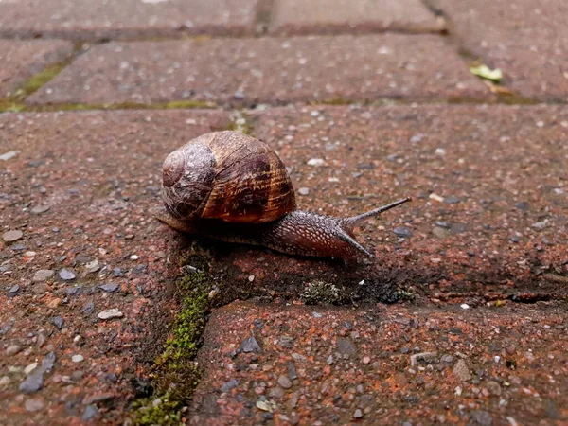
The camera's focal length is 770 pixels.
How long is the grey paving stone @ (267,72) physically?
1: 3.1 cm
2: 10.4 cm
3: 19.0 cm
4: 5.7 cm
3
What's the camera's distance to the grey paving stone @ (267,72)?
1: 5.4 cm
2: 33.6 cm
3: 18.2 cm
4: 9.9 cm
2
